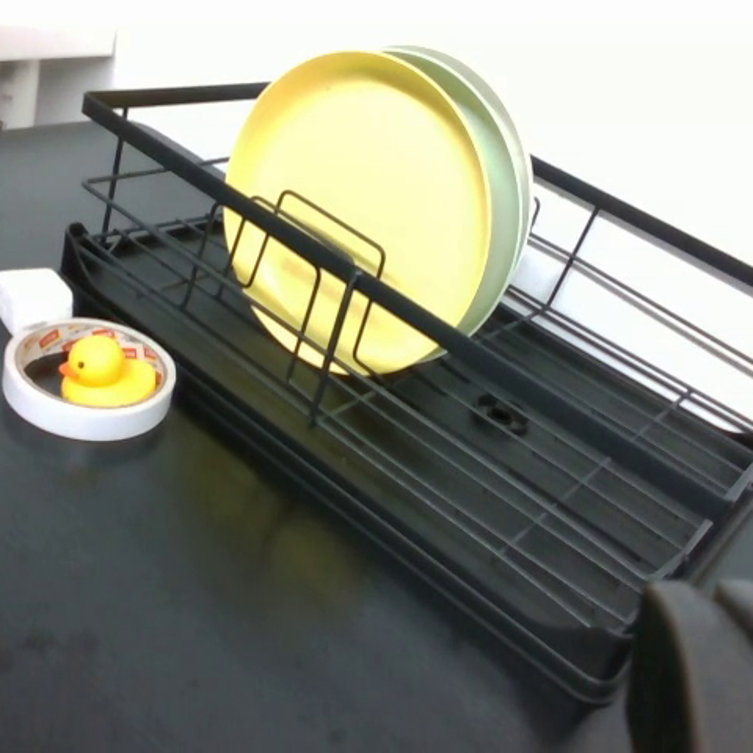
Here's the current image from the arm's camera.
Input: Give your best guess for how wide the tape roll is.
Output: around 0.091 m
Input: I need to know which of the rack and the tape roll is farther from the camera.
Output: the rack
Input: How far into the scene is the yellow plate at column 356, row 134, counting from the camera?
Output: around 0.583 m
